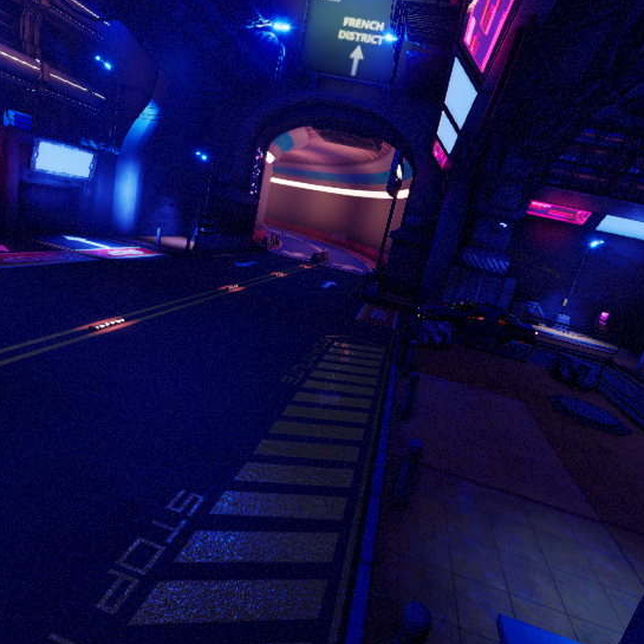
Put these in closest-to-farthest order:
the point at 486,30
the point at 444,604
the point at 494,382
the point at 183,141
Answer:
the point at 444,604 < the point at 486,30 < the point at 494,382 < the point at 183,141

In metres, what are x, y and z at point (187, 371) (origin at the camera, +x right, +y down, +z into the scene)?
(-3.15, 1.14, 9.05)

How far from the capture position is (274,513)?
218 inches

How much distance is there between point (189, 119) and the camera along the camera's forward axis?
2620 cm

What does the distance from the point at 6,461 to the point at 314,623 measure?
4661 millimetres

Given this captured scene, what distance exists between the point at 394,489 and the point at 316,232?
58431mm

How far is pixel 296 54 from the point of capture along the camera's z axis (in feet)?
82.3

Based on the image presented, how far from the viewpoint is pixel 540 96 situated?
61.6 feet

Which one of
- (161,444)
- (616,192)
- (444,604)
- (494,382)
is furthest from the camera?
(616,192)

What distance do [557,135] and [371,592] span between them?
60.8 ft

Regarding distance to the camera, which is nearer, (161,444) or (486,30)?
(161,444)

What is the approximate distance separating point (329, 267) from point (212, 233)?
1000 cm

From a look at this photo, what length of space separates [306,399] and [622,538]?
20.4ft

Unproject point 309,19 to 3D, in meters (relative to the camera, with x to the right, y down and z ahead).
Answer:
(-0.83, -19.73, 23.82)

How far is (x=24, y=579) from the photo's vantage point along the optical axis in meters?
4.09

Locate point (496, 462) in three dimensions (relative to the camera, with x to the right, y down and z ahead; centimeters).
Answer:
(355, 283, 766)

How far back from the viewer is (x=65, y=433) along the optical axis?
625cm

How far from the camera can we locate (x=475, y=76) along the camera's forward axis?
10.2m

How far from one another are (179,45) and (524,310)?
25511mm

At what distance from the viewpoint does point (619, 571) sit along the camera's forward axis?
554 centimetres

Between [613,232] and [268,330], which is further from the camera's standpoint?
[613,232]

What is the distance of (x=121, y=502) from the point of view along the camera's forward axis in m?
5.20
